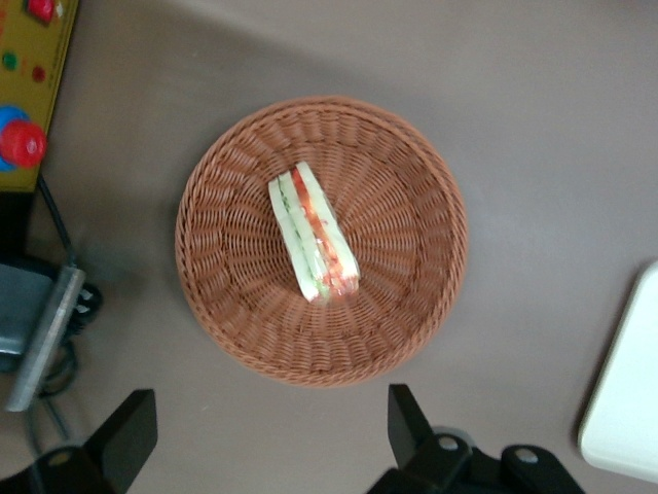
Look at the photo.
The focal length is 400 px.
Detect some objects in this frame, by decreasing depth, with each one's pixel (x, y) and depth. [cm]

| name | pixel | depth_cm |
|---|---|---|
| brown wicker basket | [398, 205] | 44.1 |
| gray metal device | [25, 292] | 37.6 |
| gray metal device | [53, 320] | 37.3 |
| yellow control box | [34, 34] | 34.6 |
| wrapped sandwich | [326, 270] | 33.4 |

